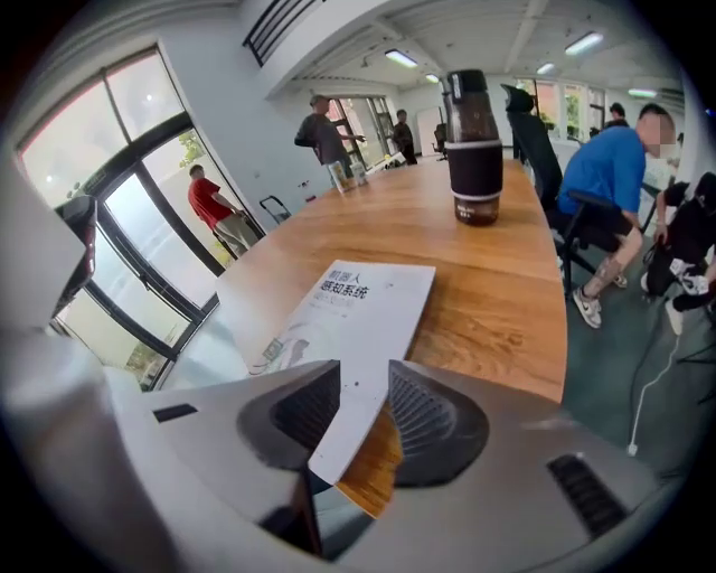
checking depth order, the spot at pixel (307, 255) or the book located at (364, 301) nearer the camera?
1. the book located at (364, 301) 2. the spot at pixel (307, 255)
1.
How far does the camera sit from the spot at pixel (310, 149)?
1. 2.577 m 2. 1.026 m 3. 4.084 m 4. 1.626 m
1.
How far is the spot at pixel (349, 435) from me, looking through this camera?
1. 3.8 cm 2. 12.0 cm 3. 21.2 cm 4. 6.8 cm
2.
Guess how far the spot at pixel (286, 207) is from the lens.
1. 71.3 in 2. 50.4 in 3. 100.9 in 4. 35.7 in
3.
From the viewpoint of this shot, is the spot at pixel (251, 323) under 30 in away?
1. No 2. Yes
2.
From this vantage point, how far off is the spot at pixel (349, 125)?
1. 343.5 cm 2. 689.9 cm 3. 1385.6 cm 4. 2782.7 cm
1.
